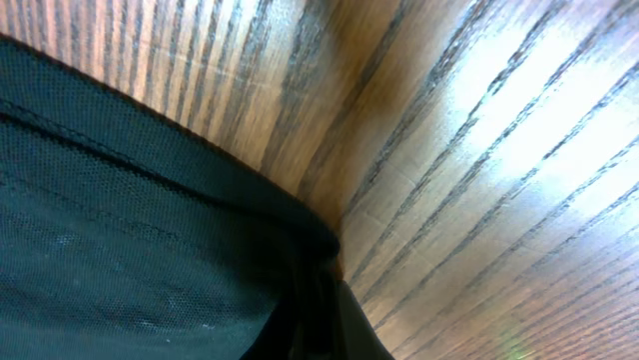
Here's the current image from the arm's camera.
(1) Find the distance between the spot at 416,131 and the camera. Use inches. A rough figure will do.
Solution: 3 in
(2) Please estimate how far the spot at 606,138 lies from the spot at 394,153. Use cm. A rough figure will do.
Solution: 4 cm
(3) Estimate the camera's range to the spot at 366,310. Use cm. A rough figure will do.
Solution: 10 cm
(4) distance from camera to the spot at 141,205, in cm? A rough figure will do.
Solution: 8 cm
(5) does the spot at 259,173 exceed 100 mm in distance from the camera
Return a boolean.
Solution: False
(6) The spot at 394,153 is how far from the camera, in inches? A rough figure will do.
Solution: 3 in
